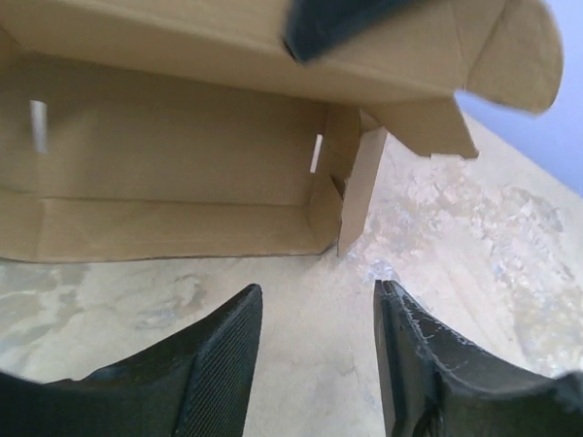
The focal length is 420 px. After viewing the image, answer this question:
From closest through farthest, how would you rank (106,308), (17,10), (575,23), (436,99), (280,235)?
(17,10) → (436,99) → (106,308) → (280,235) → (575,23)

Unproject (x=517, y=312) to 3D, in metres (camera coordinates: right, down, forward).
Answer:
(0.192, 0.080, 0.334)

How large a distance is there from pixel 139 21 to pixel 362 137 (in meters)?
0.148

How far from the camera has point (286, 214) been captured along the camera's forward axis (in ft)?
1.061

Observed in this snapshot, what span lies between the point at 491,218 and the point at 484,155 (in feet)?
0.399

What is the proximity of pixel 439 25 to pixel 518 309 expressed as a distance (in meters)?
0.278

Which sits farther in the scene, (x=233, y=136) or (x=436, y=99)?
(x=233, y=136)

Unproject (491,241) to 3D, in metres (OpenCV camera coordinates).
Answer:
(0.195, 0.022, 0.388)

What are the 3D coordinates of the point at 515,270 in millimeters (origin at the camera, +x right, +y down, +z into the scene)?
(210, 49, 370)

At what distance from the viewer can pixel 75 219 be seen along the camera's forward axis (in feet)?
0.893

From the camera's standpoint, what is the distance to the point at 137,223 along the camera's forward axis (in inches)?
11.11

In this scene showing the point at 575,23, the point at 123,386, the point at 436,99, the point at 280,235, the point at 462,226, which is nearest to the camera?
the point at 123,386

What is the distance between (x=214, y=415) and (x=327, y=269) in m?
0.218

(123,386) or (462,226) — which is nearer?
(123,386)

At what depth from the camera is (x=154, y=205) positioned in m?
0.294

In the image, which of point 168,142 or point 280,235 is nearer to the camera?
point 168,142

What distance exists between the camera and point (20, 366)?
21.6 cm

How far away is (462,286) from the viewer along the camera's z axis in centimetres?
33.5

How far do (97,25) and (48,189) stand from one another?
0.515 feet

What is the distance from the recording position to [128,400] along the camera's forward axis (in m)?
0.060

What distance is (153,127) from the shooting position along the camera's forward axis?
27.0 centimetres

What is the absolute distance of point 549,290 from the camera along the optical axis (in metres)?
0.365

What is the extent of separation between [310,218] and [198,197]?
83 mm
